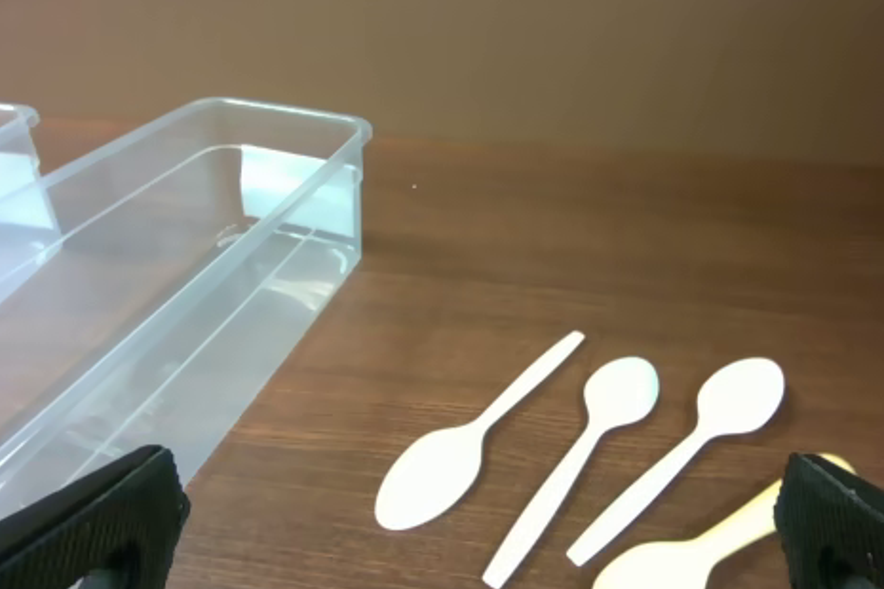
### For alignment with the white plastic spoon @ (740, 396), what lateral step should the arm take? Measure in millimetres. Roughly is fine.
The side offset from the fingertips to the white plastic spoon @ (740, 396) works out to 142 mm to the right.

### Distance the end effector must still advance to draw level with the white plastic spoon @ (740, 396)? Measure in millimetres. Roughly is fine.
Moving straight along its axis, the tool tip reaches the level of the white plastic spoon @ (740, 396) after 204 mm.

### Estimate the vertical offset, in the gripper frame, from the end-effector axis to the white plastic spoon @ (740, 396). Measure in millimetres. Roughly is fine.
The up/down offset of the white plastic spoon @ (740, 396) from the tool axis, in the end effector's frame, is 140 mm down.

